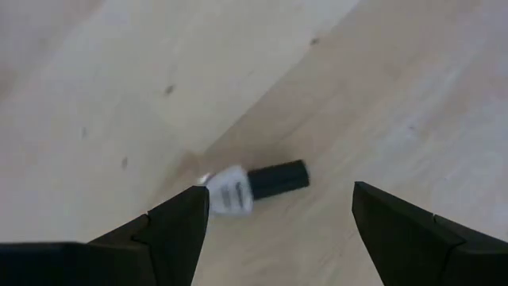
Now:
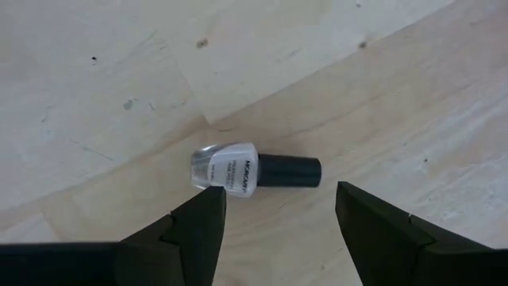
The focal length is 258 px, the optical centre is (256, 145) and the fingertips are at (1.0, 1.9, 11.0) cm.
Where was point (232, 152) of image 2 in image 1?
[222, 179]
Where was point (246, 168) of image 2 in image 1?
[238, 188]
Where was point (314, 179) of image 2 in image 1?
[304, 179]
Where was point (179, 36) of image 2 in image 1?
[147, 91]
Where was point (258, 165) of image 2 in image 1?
[249, 183]
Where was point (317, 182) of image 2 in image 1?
[307, 181]
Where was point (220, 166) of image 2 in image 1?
[215, 194]
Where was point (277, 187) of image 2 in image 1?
[272, 196]
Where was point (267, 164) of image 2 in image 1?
[257, 180]
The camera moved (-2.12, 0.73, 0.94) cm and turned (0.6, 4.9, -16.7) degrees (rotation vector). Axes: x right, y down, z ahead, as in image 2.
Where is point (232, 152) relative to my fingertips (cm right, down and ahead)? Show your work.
In image 1: (222, 179)
Lens distortion: small
With the camera's turn undone = (222, 179) rotated by (-0.6, -4.9, 16.7) degrees = (191, 168)
Shift in x = 191 - 232 = -41 px
Pixels from centre = 191 - 256 = -65 px
Depth = (focal length * move right - pixels from centre * move ahead) / shift = (258 * (-2.12) - (-65) * 0.94) / (-41) = (-546.96 - (-61.1)) / (-41) = -485.86 / (-41) = 11.9 cm
Right of the camera = (x - centre x) * depth / focal length = (232 - 256) * 11.9 / 258 = -1.1 cm
Down from the camera = (y - centre y) * depth / focal length = (152 - 145) * 11.9 / 258 = 0.3 cm
Offset = (right, down, depth) - fingertips = (-1.1, 0.3, 11.9) - (1.0, 1.9, 11.0) = (-2.1, -1.6, 0.9) cm
Between the fingers? maybe
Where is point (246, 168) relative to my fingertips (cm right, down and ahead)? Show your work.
In image 1: (238, 188)
Lens distortion: small
With the camera's turn undone = (238, 188) rotated by (-0.6, -4.9, 16.7) degrees = (204, 181)
Shift in x = 204 - 246 = -42 px
Pixels from centre = 204 - 256 = -52 px
Depth = (focal length * move right - pixels from centre * move ahead) / shift = (258 * (-2.12) - (-52) * 0.94) / (-42) = (-546.96 - (-48.88)) / (-42) = -498.08 / (-42) = 11.9 cm
Right of the camera = (x - centre x) * depth / focal length = (246 - 256) * 11.9 / 258 = -0.5 cm
Down from the camera = (y - centre y) * depth / focal length = (168 - 145) * 11.9 / 258 = 1.1 cm
Offset = (right, down, depth) - fingertips = (-0.5, 1.1, 11.9) - (1.0, 1.9, 11.0) = (-1.5, -0.8, 0.9) cm
Between the fingers? maybe
